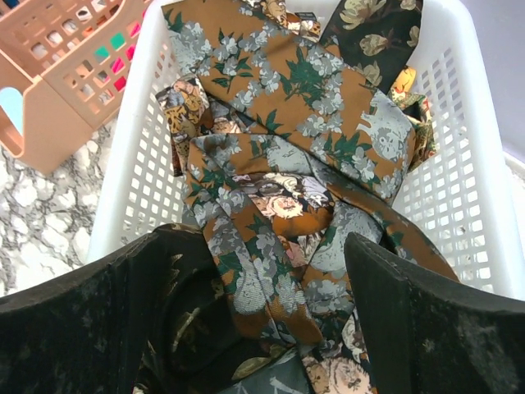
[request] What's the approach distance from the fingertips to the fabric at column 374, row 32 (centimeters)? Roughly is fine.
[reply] I'd say 20 cm.
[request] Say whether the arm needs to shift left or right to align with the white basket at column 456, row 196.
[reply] The answer is right.
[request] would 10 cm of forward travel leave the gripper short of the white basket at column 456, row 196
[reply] no
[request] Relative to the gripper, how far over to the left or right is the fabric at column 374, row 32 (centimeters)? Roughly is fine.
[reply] 10 cm right.
